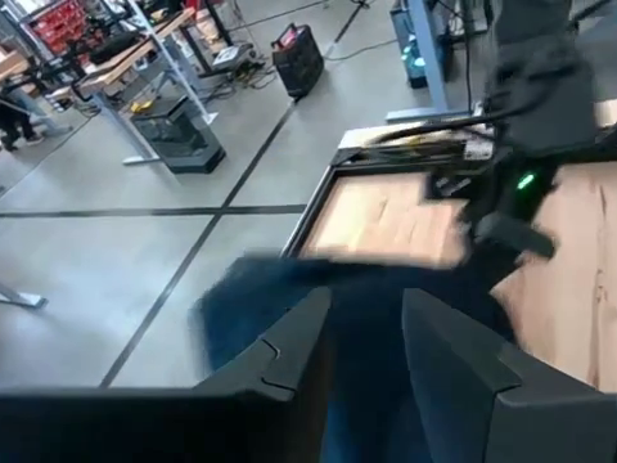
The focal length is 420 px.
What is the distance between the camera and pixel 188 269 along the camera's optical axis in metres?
2.601

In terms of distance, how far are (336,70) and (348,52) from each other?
0.963 feet

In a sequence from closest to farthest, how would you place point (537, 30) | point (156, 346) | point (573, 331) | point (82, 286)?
point (537, 30), point (573, 331), point (156, 346), point (82, 286)

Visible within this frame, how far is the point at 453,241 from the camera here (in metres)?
0.697

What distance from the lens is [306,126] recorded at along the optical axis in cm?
331.8

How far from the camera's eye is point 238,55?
4649 mm

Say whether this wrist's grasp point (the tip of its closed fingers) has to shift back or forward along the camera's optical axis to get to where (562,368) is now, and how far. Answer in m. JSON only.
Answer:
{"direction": "forward", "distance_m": 0.383}

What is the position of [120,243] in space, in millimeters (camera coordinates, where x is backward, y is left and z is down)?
(-3162, 1395, 92)

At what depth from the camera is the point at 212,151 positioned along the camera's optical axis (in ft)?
11.310

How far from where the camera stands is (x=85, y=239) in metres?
3.440

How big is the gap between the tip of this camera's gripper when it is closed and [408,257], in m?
0.623

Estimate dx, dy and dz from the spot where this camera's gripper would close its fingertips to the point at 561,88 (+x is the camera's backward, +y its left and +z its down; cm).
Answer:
(-19.8, -17.7, -13.0)

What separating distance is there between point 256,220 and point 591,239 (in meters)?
2.230

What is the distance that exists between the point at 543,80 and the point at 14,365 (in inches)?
124.64

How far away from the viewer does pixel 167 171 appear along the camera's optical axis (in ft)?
12.340

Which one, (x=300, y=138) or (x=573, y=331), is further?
(x=300, y=138)

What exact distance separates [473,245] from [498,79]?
15.3 cm

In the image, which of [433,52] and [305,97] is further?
[305,97]

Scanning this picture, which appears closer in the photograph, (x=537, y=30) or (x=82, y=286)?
(x=537, y=30)

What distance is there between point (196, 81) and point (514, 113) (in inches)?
192.21

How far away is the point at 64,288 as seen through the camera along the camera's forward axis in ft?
9.906

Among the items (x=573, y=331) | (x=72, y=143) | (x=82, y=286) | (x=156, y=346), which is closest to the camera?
(x=573, y=331)

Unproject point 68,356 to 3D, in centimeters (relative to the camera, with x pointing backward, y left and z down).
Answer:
(-246.0, 138.4, 72.7)

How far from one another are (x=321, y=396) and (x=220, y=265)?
2.487m

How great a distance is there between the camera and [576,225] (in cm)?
62.3

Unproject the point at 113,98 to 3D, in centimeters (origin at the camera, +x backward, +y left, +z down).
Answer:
(-359.9, 163.9, -112.3)

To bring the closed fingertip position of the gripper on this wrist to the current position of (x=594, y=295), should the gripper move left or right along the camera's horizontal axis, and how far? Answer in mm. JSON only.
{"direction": "right", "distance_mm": 372}
